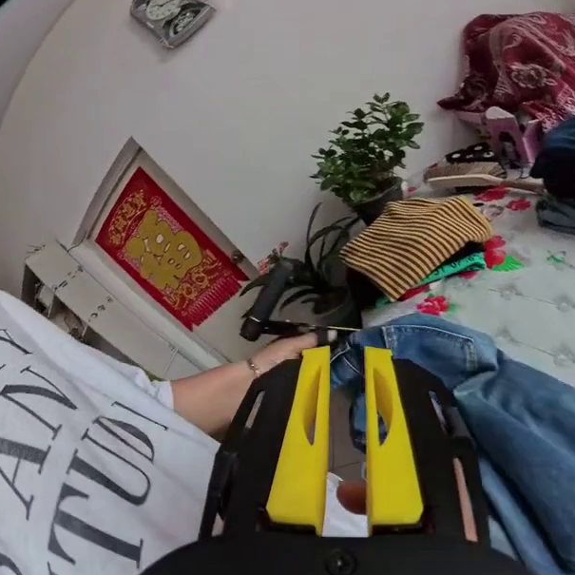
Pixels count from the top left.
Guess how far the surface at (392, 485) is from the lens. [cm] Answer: 5.0cm
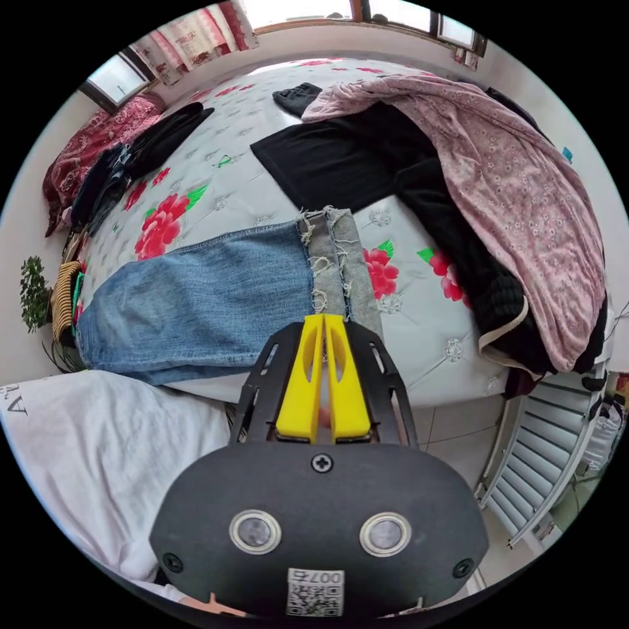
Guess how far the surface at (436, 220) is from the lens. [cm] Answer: 24.0cm
